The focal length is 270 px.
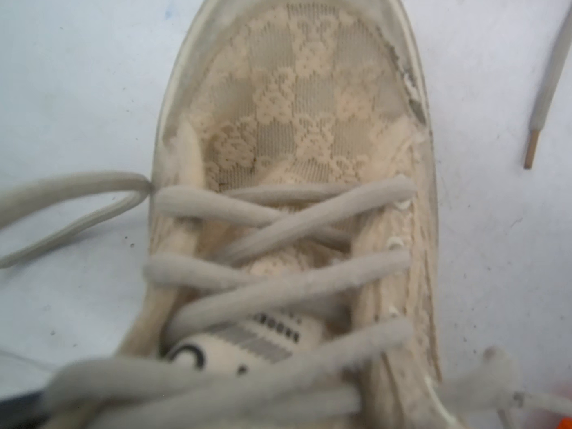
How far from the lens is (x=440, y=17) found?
121 millimetres

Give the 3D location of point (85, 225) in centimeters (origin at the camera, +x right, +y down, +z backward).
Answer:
(-8.4, 0.5, -12.7)

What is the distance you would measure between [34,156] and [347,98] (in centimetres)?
13.7

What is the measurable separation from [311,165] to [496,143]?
9.0 centimetres

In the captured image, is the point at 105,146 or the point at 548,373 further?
the point at 105,146

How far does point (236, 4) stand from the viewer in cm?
8.5

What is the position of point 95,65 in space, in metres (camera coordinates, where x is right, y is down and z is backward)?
(-0.085, -0.062, -0.138)

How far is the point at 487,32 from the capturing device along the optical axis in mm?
118

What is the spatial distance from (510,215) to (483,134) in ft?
0.11

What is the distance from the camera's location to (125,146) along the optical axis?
13.0cm

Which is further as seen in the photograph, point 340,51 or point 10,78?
point 10,78

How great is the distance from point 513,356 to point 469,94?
0.10 metres

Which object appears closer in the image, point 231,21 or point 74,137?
point 231,21

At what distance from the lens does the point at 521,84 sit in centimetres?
11.3

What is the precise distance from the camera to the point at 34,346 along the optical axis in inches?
4.78

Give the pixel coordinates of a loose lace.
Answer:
(61, 190)

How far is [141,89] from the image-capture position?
133 mm

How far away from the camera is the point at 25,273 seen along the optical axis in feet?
0.41
